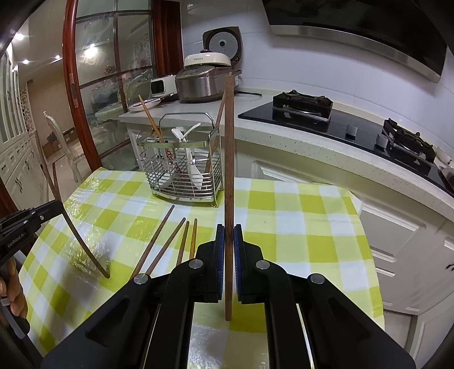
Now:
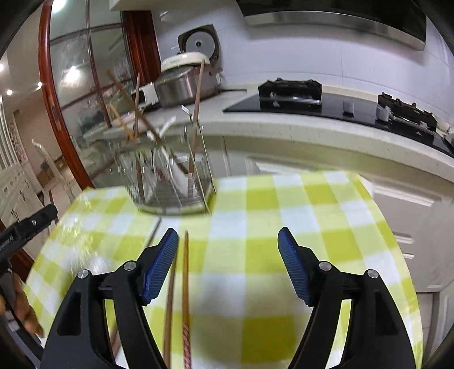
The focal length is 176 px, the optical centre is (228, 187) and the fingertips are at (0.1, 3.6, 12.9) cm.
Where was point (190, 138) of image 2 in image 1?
[210, 143]
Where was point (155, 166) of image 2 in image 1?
[175, 161]
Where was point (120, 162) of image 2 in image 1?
[140, 151]
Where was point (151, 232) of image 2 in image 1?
[164, 216]
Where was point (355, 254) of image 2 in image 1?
[332, 259]
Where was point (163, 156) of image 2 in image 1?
[184, 155]
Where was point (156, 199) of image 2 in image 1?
[172, 188]
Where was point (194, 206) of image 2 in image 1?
[204, 198]
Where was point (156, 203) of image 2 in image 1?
[172, 191]
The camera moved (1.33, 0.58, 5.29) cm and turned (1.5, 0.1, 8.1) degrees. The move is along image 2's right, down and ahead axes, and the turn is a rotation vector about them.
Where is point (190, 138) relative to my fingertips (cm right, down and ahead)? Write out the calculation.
Match in image 1: (210, 143)
Lens distortion: too large to triangulate
Depth: about 23.8 cm
Right of the camera: about -5.4 cm
Down from the camera: about -6.9 cm
From the fingertips = (right, down, depth) - fingertips = (-5.4, -6.9, 23.8) - (0.1, 3.6, 12.9) = (-5.5, -10.5, 10.9) cm
Between the fingers? no
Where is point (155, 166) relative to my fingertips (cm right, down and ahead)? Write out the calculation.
Match in image 1: (175, 161)
Lens distortion: too large to triangulate
Depth: about 23.4 cm
Right of the camera: about -10.3 cm
Down from the camera: about -3.0 cm
From the fingertips = (right, down, depth) - fingertips = (-10.3, -3.0, 23.4) - (0.1, 3.6, 12.9) = (-10.4, -6.6, 10.5) cm
Between the fingers? no
